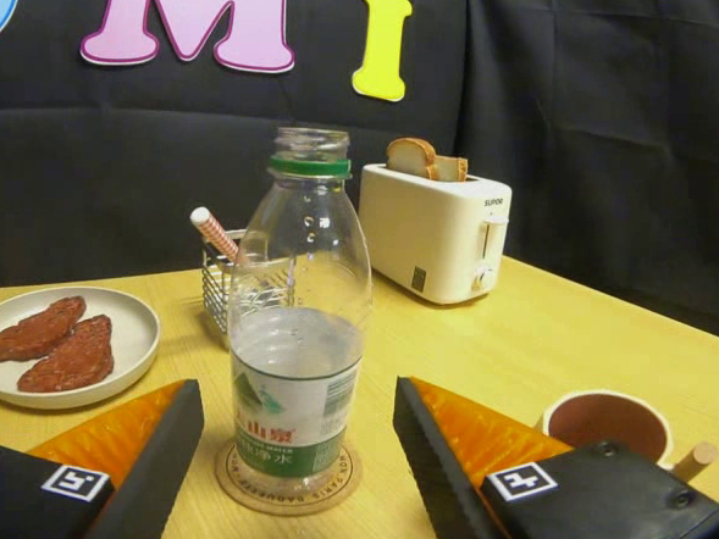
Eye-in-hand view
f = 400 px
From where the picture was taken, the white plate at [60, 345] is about 0.284 m away.
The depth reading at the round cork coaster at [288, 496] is 0.200 m.
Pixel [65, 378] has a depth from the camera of 0.243 m.
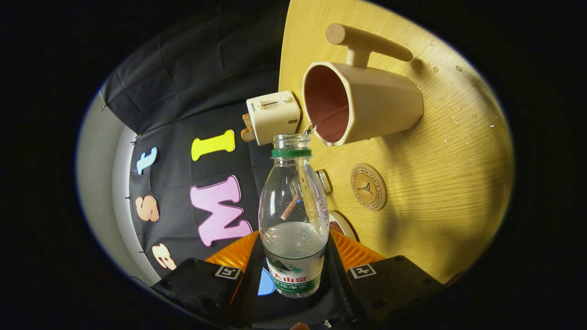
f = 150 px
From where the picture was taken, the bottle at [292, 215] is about 0.104 m away.
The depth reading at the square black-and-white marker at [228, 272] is 0.062 m.
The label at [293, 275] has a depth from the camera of 0.101 m.
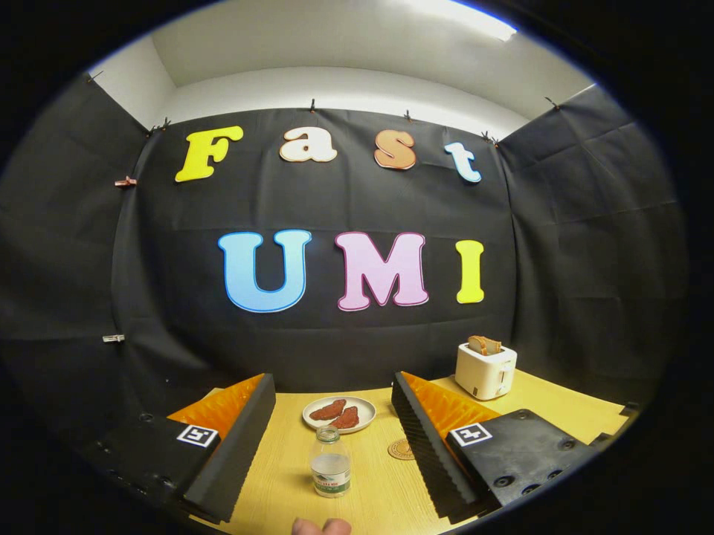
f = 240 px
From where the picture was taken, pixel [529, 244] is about 1.068 m away.
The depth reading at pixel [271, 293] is 0.761 m.
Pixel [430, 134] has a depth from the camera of 1.115 m.
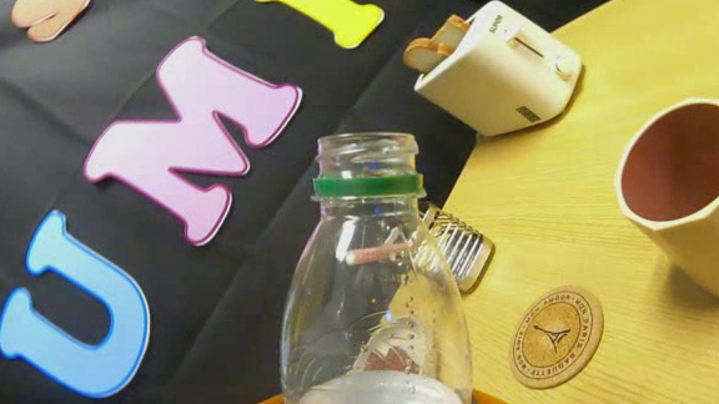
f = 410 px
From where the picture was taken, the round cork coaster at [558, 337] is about 0.282 m away.
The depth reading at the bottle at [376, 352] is 0.100 m.
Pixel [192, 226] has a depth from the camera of 0.635 m.
